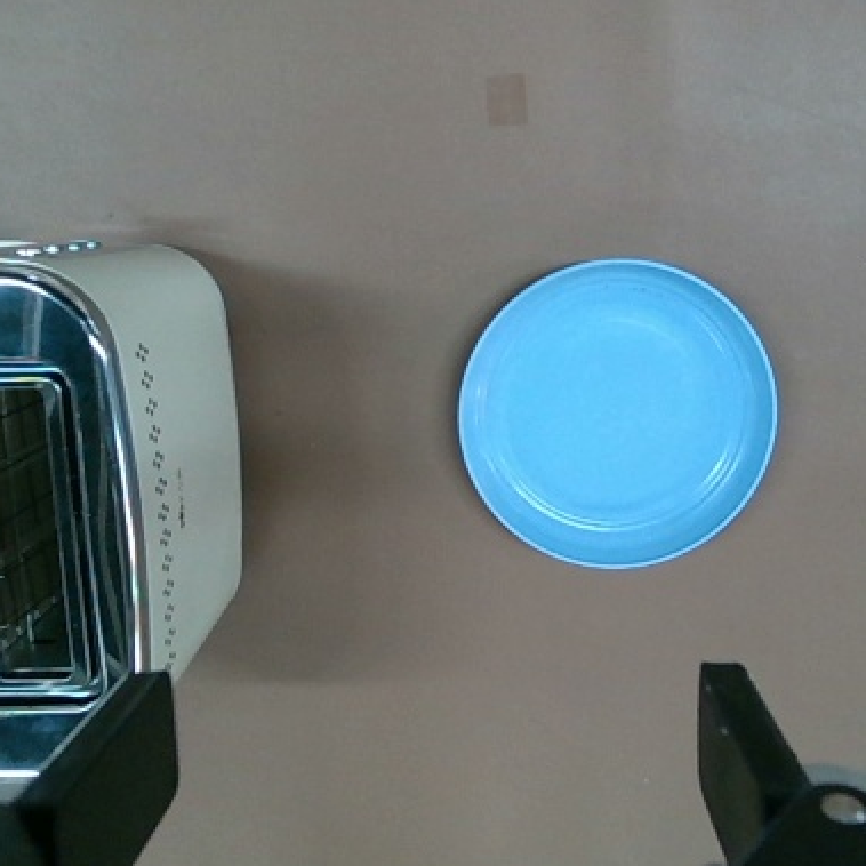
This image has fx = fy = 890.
Prompt: Does dragging the toaster leftward take it away from the middle of the image?
Response: yes

Prompt: Viewing the camera frame correctly, on which side of the gripper is the toaster, left or right?
Response: left

